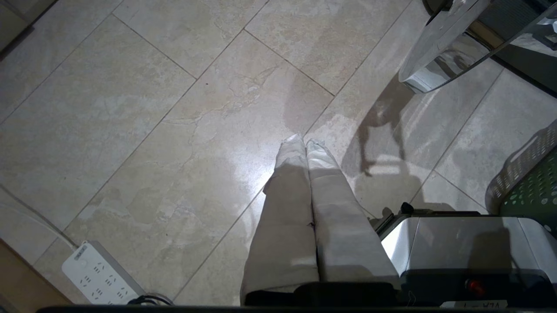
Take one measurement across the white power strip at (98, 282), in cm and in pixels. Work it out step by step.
True span ≈ 11.3 cm
Opposite edges: (85, 295), (118, 264)
Apparent span = √((118 − 85)² + (295 − 264)²) = 45 px
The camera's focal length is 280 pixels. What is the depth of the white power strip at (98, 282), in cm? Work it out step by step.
Distance = focal length × true span / apparent span = 280 × 11.3 / 45 = 70.3 cm
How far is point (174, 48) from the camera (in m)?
0.83
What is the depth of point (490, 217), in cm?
50.8
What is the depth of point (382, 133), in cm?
78.8
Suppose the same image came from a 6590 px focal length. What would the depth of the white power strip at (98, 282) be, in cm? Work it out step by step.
Distance = focal length × true span / apparent span = 6590 × 11.3 / 45 = 1654.8 cm
